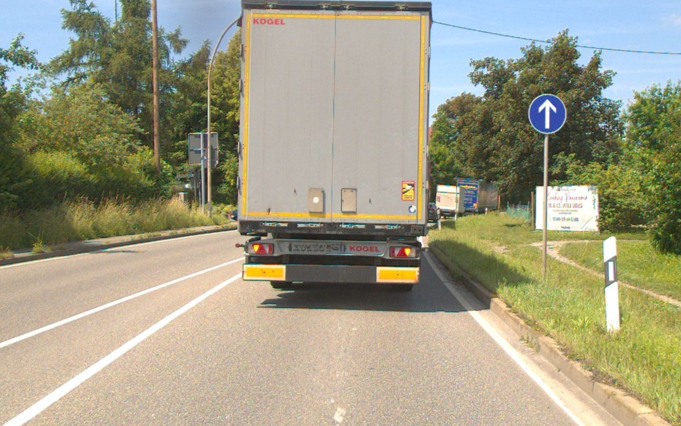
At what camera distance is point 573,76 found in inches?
1493

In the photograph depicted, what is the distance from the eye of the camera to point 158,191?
119 ft

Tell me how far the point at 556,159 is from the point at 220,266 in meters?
23.7

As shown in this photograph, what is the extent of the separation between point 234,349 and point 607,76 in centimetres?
3347

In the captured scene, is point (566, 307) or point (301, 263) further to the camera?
point (301, 263)

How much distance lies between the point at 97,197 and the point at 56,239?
6103mm

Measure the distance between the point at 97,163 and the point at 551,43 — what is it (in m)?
21.3

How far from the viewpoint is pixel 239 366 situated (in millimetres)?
7436

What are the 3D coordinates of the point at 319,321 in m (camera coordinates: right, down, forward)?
(-0.26, 1.27, 10.39)

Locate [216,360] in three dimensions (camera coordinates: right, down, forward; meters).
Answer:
(-1.15, 1.30, 7.85)

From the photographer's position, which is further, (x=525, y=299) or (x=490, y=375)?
(x=525, y=299)

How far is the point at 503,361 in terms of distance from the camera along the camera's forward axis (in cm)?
798

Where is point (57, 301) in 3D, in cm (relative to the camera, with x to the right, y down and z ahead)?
(-399, 119, 1197)

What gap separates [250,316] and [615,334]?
4.90 meters

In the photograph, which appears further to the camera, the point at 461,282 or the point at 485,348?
the point at 461,282

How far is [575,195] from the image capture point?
33.8 m

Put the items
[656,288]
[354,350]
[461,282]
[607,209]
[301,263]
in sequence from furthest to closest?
[607,209], [656,288], [461,282], [301,263], [354,350]

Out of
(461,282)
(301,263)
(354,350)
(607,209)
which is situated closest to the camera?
(354,350)

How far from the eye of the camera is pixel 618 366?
6388 mm

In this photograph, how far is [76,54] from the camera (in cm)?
4131

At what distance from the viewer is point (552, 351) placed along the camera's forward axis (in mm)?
7997

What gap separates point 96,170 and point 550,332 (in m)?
23.5

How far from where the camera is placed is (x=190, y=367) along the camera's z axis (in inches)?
294
